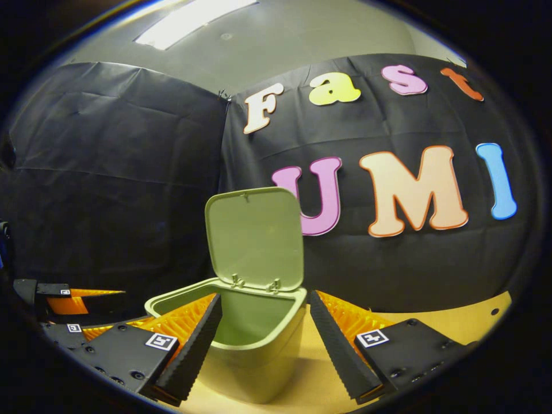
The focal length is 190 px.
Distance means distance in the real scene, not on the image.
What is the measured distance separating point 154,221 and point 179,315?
697 mm

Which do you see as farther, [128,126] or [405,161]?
[128,126]

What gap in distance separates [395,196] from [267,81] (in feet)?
3.296

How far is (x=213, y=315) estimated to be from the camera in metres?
0.111

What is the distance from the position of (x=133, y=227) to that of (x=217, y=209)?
55.2 centimetres

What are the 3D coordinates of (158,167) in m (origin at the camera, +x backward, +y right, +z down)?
(-0.658, -0.502, -0.197)

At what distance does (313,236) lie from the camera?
2.190 feet

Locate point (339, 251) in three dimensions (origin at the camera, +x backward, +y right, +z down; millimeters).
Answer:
(-604, 226, 176)

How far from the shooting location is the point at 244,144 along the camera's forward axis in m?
0.898

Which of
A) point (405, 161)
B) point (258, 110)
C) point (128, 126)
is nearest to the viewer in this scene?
point (405, 161)

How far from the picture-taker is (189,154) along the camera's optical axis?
31.24 inches

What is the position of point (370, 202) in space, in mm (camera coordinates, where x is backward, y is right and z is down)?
(-559, 318, -20)

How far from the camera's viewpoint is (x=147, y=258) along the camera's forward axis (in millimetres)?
646

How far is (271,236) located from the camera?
316 mm

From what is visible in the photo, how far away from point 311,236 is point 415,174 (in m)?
0.458

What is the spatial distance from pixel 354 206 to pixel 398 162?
0.786ft

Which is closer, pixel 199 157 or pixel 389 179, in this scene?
pixel 389 179

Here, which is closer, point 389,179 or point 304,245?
point 389,179

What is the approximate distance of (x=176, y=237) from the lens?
0.720 m

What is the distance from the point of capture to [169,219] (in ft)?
2.282

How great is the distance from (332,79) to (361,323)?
3.328ft

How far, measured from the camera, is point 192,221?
2.607 feet

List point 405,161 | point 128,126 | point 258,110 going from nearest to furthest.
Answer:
point 405,161, point 128,126, point 258,110
